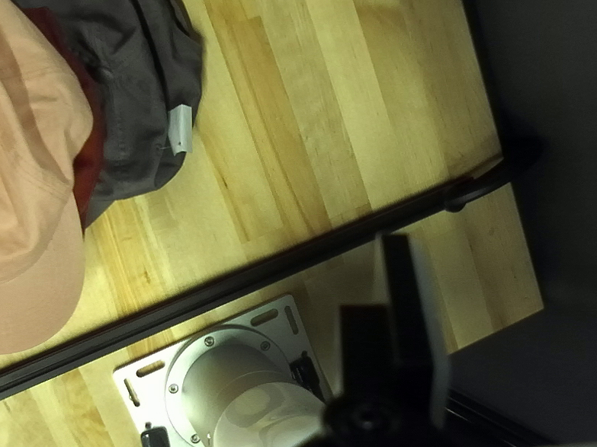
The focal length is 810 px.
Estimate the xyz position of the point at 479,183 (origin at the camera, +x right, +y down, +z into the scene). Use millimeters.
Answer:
(174, -37, 785)

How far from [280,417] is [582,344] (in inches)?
17.97

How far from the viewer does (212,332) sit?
2.332ft

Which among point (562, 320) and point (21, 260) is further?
point (562, 320)

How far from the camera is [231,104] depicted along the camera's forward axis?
72.9 centimetres

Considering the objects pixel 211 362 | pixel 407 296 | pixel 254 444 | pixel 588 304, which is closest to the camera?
pixel 407 296

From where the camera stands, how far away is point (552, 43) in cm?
71.2

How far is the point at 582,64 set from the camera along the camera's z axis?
0.690m

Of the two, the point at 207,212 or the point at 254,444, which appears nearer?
the point at 254,444

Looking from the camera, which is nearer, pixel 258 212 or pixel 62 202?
pixel 62 202

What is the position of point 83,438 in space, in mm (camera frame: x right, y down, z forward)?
(-195, 196, 717)

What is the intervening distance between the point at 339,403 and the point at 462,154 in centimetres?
72.8

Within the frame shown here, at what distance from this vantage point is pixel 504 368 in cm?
97.6

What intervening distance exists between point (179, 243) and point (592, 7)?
0.392 metres

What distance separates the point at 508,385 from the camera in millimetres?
988

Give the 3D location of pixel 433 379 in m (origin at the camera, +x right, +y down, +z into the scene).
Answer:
(0.018, 0.021, 0.106)

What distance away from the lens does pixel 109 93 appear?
634 millimetres

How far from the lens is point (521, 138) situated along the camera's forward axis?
0.800 metres

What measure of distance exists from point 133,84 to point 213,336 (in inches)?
8.78

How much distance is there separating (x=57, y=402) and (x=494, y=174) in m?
0.460

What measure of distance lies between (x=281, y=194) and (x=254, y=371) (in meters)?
0.212

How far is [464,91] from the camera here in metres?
0.804

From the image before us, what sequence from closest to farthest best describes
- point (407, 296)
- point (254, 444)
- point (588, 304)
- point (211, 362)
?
point (407, 296) → point (254, 444) → point (211, 362) → point (588, 304)
